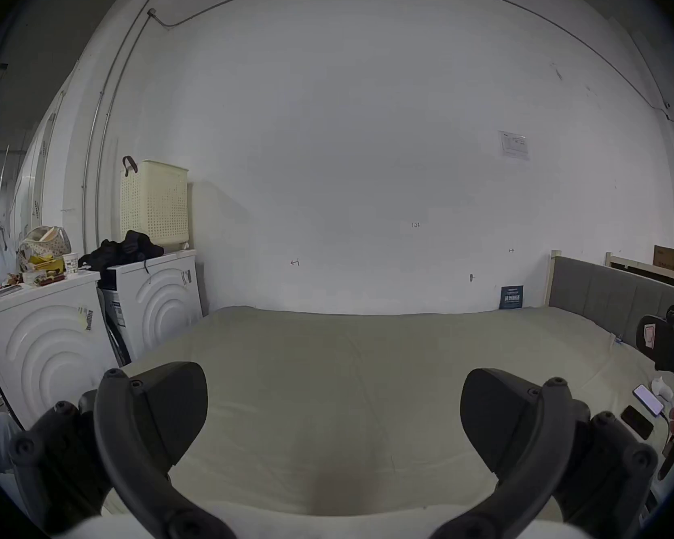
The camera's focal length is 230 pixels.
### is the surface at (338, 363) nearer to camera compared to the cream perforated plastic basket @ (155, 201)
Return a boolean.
true

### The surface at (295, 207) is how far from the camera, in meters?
1.180 m

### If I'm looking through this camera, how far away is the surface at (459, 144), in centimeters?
100.6 cm

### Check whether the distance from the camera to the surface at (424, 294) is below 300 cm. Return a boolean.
true

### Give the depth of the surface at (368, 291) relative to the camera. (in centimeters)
121.5 cm

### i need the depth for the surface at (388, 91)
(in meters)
0.992 m

